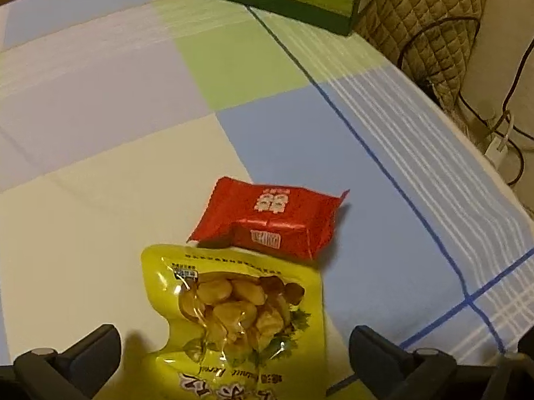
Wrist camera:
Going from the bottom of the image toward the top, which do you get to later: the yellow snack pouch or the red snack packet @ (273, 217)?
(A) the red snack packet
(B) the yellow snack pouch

(A) the red snack packet

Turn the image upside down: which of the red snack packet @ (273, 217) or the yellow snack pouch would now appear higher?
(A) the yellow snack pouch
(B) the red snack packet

(A) the yellow snack pouch

